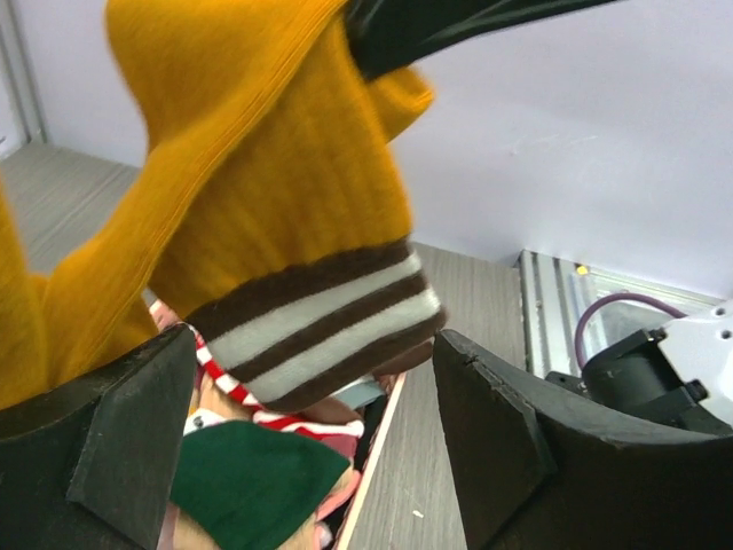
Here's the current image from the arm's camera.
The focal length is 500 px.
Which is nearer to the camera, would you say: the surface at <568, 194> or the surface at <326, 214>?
The surface at <326, 214>
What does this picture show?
A mustard-yellow piece of fabric with brown and white stripes is held up above a container of colourful cloth items, with dark gripper jaws in the foreground.
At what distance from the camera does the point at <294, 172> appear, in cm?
10.8cm
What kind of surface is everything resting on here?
Things are resting on a grey surface with a wood-grain look.
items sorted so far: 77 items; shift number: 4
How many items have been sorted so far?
So far, 77 items have been sorted.
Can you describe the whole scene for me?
A mustard-yellow fabric item with a striped brown and white end hangs in front of the camera, pinched at the top by something dark. Below it is a container of mixed cloth items, including dark green and red-and-white striped pieces. Dark gripper jaws frame the bottom of the view, and behind are a plain pale wall, a metal rail and part of some black and white equipment on the right.
